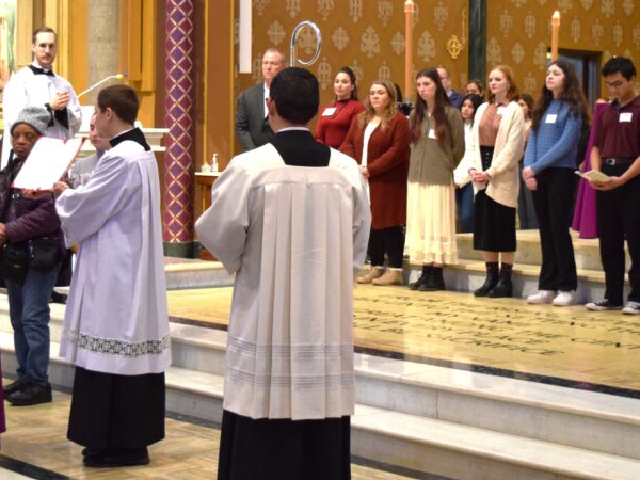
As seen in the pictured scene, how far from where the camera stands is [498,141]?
8.14 m

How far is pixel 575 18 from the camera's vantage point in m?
13.7

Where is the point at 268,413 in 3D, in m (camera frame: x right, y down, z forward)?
(-0.15, 0.50, 3.66)

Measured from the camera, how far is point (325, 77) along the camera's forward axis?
11787 millimetres

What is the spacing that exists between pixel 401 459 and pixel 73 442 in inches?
50.9

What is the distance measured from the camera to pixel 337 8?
1183 cm

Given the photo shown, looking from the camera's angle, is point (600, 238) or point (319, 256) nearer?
point (319, 256)

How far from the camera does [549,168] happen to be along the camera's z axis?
25.6 ft

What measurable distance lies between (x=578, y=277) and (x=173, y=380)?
3.13 meters

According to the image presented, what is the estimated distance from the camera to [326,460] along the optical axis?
3.70 meters

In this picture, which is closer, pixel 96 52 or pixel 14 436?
pixel 14 436

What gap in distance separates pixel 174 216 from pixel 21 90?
7.77 ft

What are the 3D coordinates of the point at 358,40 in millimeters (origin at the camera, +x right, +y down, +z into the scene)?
(371, -1904, 12001)

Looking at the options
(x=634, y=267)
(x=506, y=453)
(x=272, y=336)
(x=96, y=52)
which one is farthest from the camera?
(x=96, y=52)

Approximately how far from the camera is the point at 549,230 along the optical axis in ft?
25.8

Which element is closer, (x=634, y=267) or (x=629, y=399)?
(x=629, y=399)

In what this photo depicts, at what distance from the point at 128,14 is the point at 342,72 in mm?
2257

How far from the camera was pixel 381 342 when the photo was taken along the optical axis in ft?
21.0

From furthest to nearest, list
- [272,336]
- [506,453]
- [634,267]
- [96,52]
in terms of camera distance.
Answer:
[96,52] > [634,267] > [506,453] > [272,336]

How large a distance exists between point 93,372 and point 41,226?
1.04 meters

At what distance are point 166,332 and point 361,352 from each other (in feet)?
4.78

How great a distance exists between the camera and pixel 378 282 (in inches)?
362

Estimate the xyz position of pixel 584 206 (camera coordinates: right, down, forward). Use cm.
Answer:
(183, -23, 872)
